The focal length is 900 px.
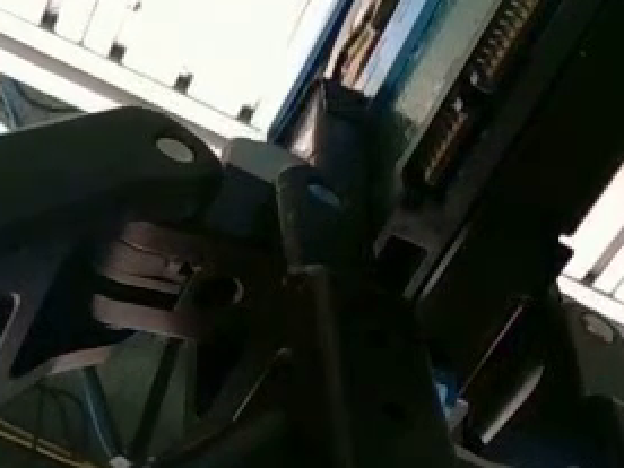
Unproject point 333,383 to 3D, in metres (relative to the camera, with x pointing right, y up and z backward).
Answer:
(0.002, -0.014, -0.084)

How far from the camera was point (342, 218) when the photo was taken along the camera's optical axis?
120 mm

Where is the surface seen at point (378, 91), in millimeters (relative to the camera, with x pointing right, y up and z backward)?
(12, 25, -159)

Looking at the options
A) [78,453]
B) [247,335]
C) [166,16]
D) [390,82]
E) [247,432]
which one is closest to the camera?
[247,432]

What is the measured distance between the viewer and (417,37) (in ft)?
0.501

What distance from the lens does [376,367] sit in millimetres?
88

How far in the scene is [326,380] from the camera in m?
0.084

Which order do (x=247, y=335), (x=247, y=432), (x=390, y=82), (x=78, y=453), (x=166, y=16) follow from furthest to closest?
(x=78, y=453)
(x=166, y=16)
(x=390, y=82)
(x=247, y=335)
(x=247, y=432)

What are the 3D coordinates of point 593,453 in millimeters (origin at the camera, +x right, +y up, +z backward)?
(31, -24, -98)

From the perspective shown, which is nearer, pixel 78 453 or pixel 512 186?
pixel 512 186

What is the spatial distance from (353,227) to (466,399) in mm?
31

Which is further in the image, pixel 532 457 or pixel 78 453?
pixel 78 453

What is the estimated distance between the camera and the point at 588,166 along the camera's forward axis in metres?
0.115

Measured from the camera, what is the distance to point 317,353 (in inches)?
3.46

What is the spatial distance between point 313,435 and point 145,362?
161.5 centimetres

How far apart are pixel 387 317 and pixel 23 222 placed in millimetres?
39

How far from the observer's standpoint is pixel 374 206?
0.423 ft

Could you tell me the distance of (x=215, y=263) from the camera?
0.373ft

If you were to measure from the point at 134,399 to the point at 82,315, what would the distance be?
1647 millimetres

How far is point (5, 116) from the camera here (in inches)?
57.66

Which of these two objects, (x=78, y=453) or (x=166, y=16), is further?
(x=78, y=453)

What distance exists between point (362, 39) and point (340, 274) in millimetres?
103
